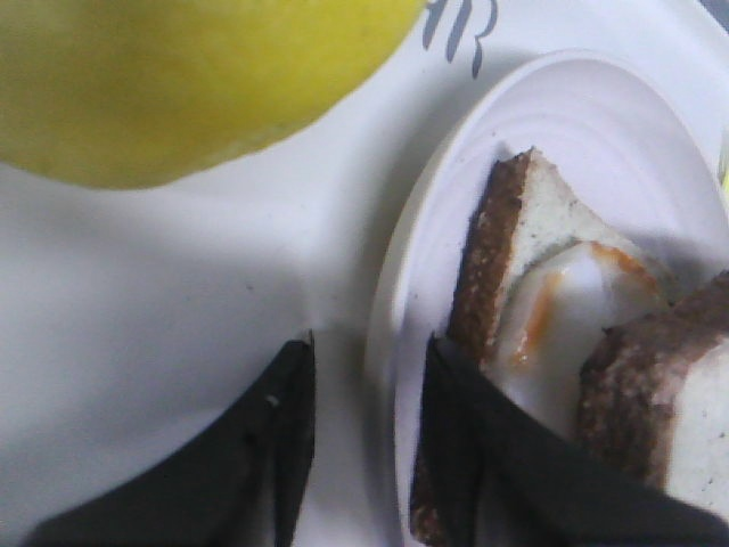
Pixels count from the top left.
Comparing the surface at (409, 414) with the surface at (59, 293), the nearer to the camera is the surface at (59, 293).
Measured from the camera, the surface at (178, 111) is 6.8 cm away.
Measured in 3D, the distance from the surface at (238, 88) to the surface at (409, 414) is 10.8 cm.
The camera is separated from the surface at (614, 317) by 15.2 cm.
